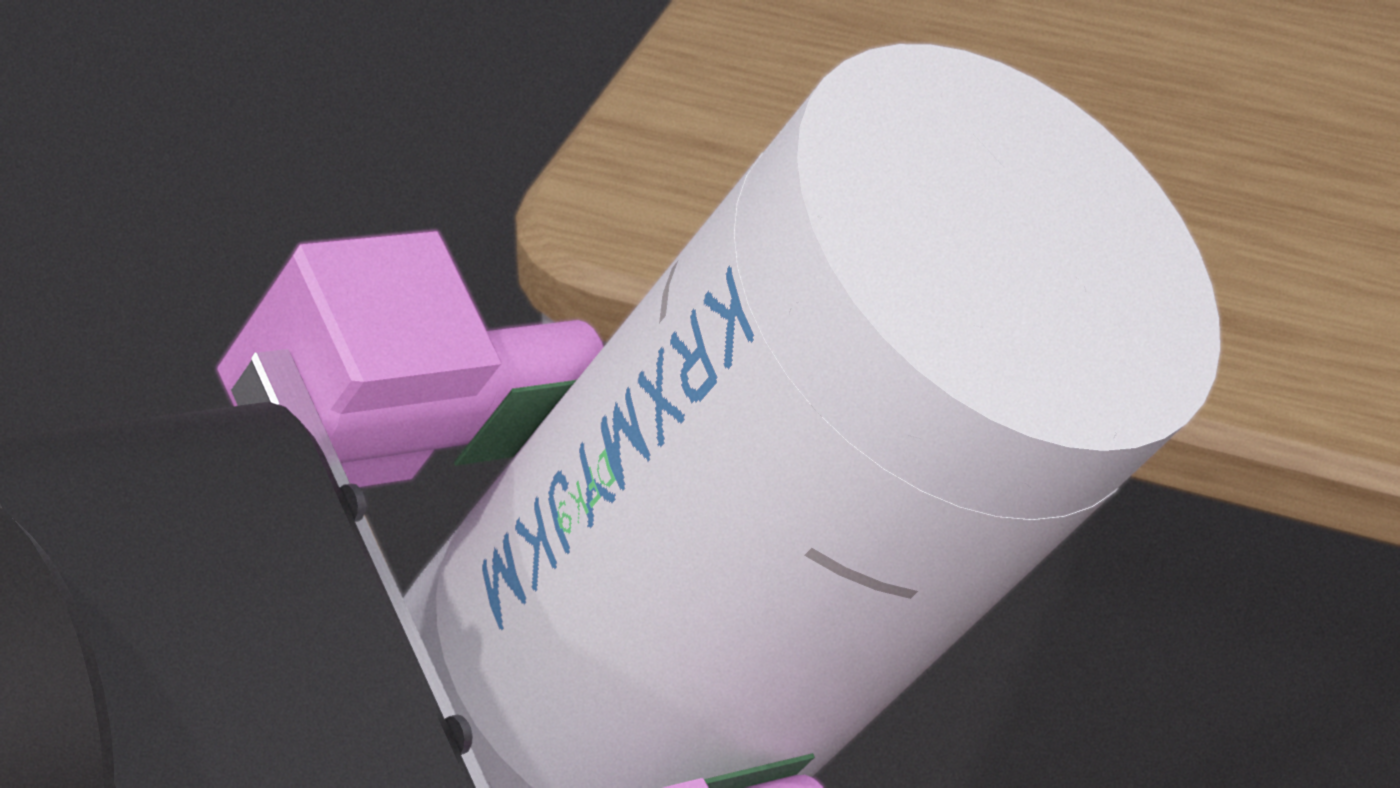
How far back from the lens is pixel (x=1056, y=311), in mm? A rough figure will do. Say it as you would aloud.

three hundred eighty-three millimetres

For this image, is the camera closer to pixel (x=599, y=149) or not, when compared with pixel (x=384, y=419)? Return a boolean.

false

Estimate the distance from the camera to pixel (x=498, y=531). Measure in mm. A rough figure will do. Say it as you would aloud.

four hundred twenty-eight millimetres

